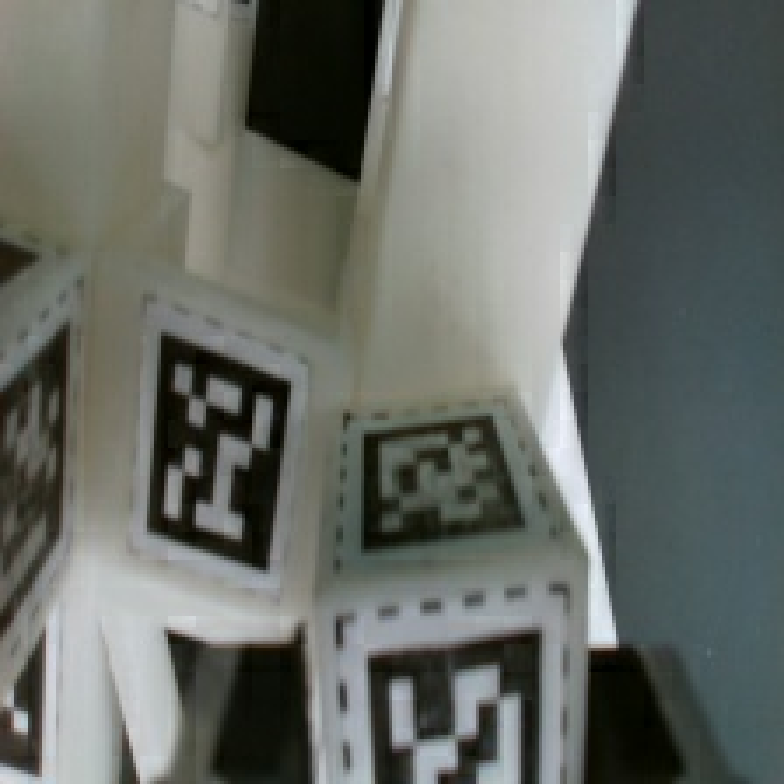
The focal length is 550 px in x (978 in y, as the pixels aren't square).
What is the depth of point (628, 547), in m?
0.211
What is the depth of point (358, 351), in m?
0.085
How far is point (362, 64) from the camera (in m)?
0.173
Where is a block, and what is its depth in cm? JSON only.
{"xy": [449, 596], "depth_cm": 6.0}
